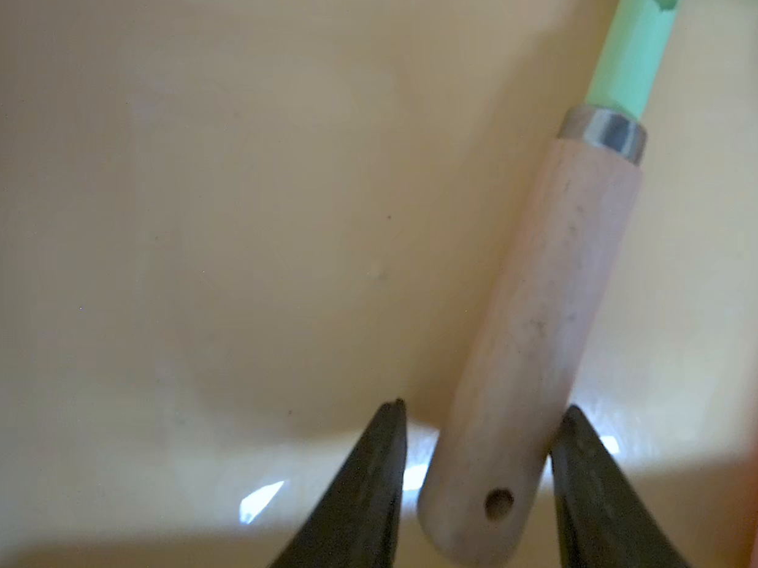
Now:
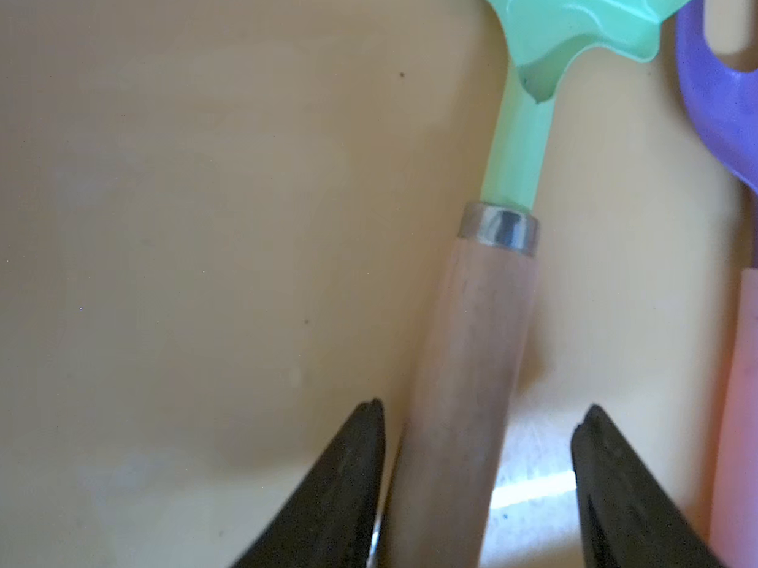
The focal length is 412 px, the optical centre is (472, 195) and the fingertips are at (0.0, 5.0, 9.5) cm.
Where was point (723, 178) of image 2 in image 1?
out of view
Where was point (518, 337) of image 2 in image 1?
[615, 247]
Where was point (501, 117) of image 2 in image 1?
[614, 26]
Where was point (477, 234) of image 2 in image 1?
[584, 135]
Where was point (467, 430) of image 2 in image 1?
[554, 331]
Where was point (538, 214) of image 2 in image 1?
[646, 125]
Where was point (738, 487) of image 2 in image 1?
out of view
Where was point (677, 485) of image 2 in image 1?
[738, 439]
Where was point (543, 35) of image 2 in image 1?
out of view
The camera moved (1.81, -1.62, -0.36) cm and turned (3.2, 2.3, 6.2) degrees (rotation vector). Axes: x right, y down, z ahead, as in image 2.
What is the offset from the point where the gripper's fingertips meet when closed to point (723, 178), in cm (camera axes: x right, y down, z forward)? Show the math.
Same point in image 1: out of view, so can't triangulate
Estimated depth ~ 12.4 cm
Right of the camera = (x - centre x) * depth / focal length = (723 - 472) * 12.4 / 412 = 7.6 cm
Down from the camera = (y - centre y) * depth / focal length = (178 - 195) * 12.4 / 412 = -0.5 cm
Offset = (right, down, depth) - fingertips = (7.6, -0.5, 12.4) - (0.0, 5.0, 9.5) = (7.6, -5.5, 2.9) cm
If I closed now, would that point be between the fingertips? no
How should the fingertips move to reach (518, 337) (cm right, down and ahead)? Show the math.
Same point in image 1: (615, 247)
Lens distortion: small
With the camera's turn undone = (615, 247) rotated by (-3.2, -2.3, -6.2) degrees = (604, 255)
Shift in x = 604 - 518 = 86 px
Pixels from centre = 604 - 472 = 132 px
Depth = (focal length * move right - pixels from centre * move ahead) / shift = (412 * 1.81 - 132 * (-0.36)) / 86 = (745.72 - (-47.52)) / 86 = 793.24 / 86 = 9.2 cm
Right of the camera ~ 1.0 cm
Down from the camera ~ 3.0 cm
Offset = (right, down, depth) - fingertips = (1.0, 3.0, 9.2) - (0.0, 5.0, 9.5) = (1.0, -2.0, -0.3) cm
If I closed now, would that point be between the fingertips? no
